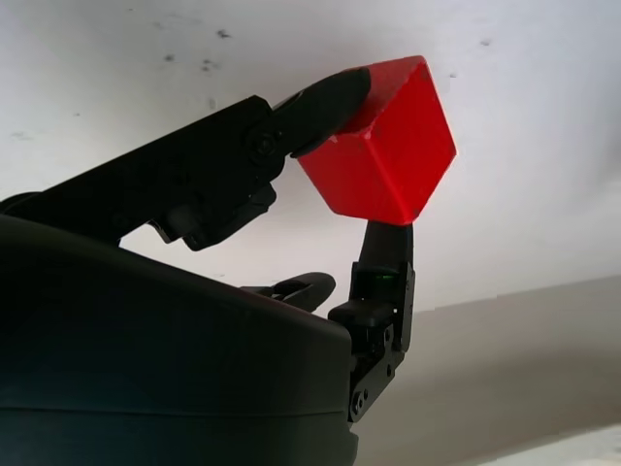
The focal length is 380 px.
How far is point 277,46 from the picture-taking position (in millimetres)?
202

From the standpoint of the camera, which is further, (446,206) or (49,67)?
(446,206)

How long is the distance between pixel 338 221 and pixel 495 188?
16.3 cm

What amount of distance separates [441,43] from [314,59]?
0.251 ft

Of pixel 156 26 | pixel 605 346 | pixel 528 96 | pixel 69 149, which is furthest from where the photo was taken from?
pixel 605 346

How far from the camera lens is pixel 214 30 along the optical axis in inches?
7.39

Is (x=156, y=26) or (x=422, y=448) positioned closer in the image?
(x=156, y=26)

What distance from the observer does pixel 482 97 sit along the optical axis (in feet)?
0.882

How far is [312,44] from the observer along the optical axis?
0.205 meters

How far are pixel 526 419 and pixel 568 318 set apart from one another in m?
0.306

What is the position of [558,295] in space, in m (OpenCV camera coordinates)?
(0.531, 0.136, 0.838)

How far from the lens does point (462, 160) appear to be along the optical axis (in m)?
0.329

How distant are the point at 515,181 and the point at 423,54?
8.24 inches

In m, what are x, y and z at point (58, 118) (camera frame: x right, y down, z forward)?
(-0.144, -0.064, 0.209)

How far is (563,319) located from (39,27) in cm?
120.2

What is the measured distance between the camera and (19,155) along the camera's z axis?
0.738ft

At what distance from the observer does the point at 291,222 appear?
36.0 centimetres

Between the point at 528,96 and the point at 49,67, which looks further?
the point at 528,96

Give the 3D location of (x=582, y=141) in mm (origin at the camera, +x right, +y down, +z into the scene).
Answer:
(240, -85, 344)

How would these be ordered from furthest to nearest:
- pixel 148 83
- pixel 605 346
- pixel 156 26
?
pixel 605 346
pixel 148 83
pixel 156 26

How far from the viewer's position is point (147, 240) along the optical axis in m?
0.331

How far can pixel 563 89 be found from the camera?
0.280 m

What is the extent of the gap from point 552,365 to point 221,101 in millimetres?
1069
